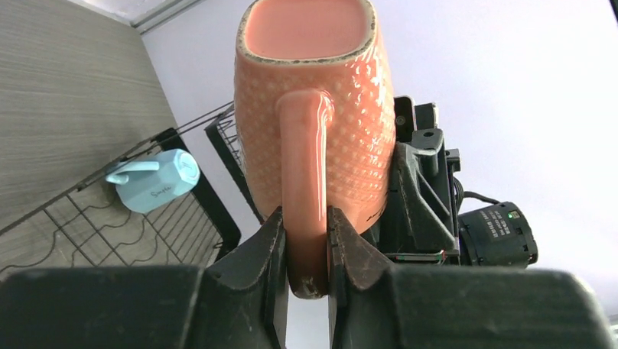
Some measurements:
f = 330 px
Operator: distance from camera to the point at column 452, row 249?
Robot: About 195 millimeters
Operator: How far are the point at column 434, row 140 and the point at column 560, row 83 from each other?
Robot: About 619 millimeters
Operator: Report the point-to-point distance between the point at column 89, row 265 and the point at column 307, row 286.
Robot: About 449 millimeters
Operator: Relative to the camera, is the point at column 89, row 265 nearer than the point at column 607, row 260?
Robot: Yes
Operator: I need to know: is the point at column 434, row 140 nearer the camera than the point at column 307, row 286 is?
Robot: No
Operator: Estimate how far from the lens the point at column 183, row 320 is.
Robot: About 33 millimeters
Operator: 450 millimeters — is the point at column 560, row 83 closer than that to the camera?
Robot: No
